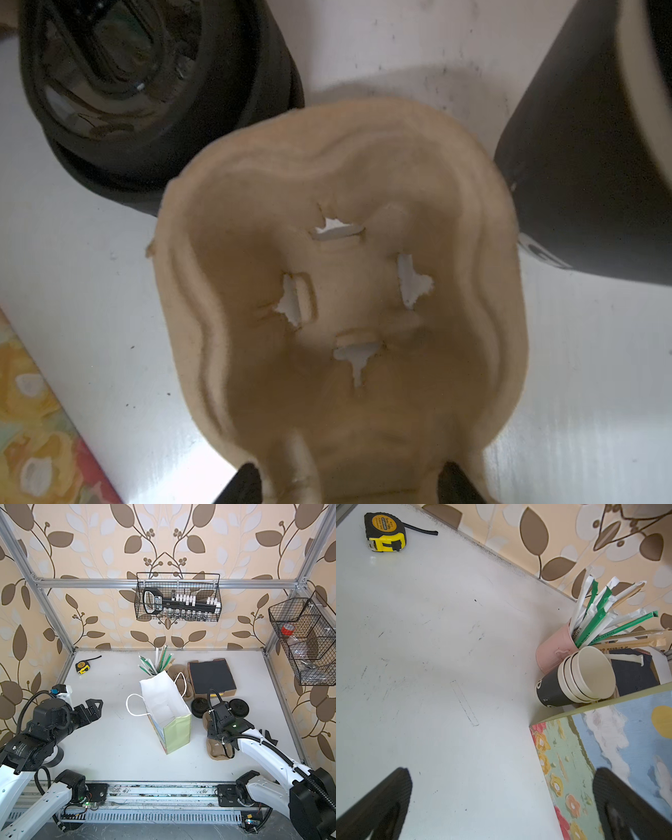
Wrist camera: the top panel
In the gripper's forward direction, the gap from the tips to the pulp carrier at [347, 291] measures 6cm.
